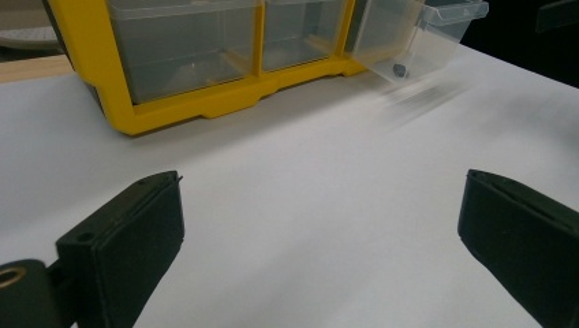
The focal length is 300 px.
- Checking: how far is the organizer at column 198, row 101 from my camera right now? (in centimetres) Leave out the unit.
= 25.0
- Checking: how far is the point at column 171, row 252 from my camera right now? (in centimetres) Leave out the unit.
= 8.6
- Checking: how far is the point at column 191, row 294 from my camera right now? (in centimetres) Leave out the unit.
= 15.5
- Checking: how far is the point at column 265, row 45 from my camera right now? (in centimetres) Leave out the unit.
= 28.0
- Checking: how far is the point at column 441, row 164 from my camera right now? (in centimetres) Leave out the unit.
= 26.6
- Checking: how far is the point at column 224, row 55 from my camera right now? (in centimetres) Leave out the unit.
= 25.8
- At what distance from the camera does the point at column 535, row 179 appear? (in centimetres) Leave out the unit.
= 26.9
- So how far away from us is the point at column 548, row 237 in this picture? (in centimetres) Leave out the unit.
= 6.5
